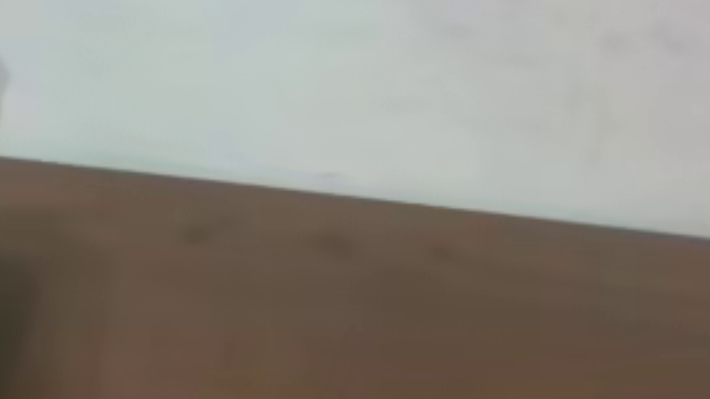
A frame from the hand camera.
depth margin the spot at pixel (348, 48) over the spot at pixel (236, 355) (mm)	189
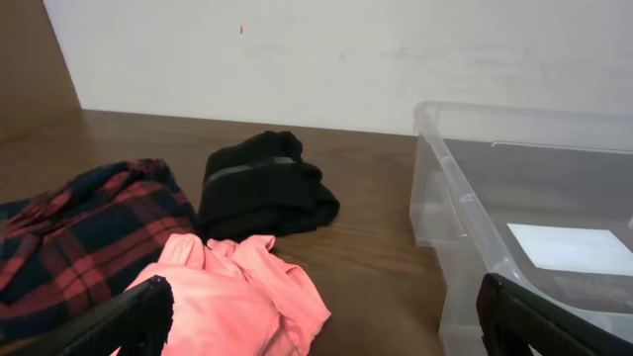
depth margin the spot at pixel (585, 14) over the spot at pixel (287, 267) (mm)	198
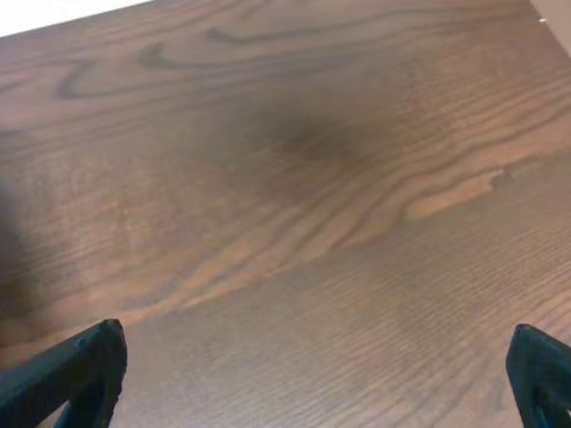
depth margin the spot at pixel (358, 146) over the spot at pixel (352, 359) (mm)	67
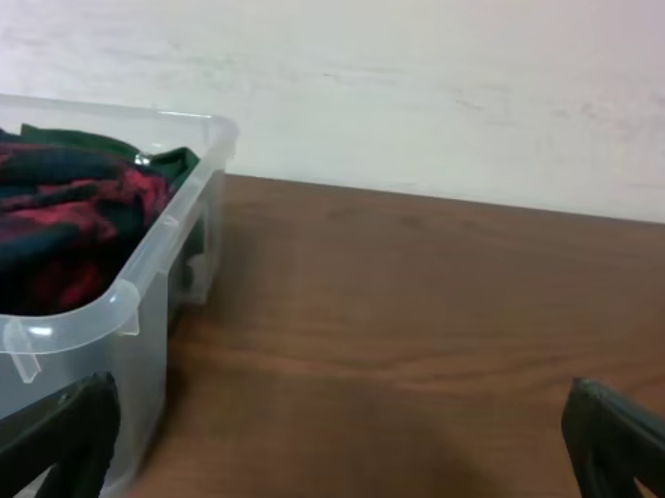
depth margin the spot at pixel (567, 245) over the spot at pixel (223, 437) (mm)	268
